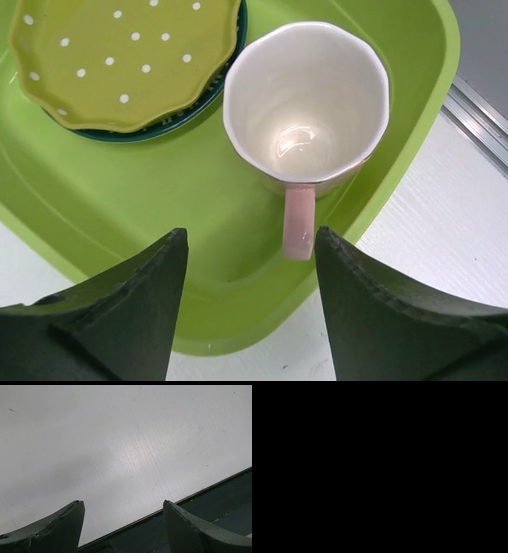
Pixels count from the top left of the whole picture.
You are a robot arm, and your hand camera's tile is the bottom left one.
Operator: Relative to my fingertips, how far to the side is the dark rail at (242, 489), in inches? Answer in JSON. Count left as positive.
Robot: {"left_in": -9.7}
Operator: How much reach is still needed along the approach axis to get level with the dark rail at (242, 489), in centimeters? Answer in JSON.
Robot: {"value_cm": 14.2}
